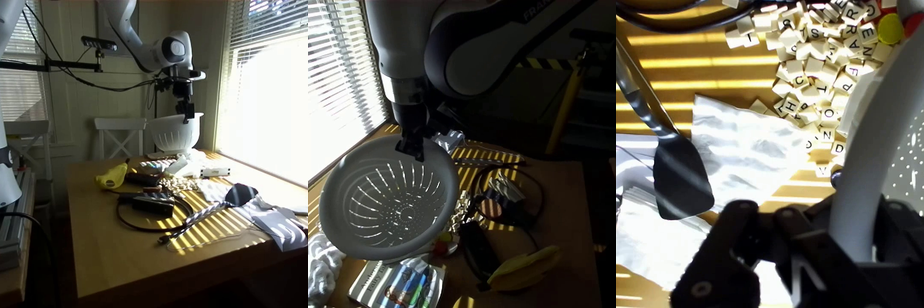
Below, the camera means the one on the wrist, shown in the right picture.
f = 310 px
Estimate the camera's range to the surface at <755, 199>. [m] 0.452 m
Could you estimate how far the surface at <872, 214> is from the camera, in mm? 112 mm
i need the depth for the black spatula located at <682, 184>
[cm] 44.4 cm
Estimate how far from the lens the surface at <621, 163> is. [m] 0.487 m
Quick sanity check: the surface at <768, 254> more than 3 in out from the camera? Yes
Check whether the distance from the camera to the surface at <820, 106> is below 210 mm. No
